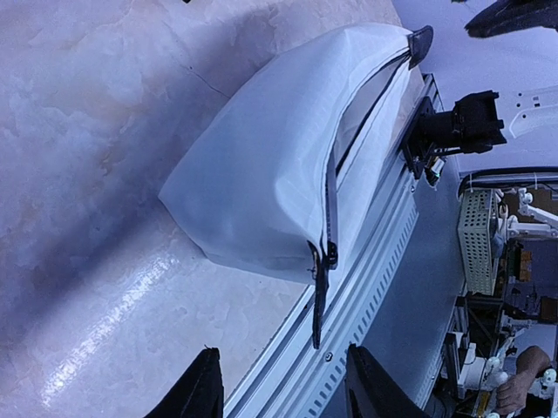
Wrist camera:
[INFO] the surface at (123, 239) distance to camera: 157 mm
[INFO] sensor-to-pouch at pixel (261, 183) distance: 117 mm
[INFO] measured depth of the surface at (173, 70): 177 mm
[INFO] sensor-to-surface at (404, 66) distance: 190 mm
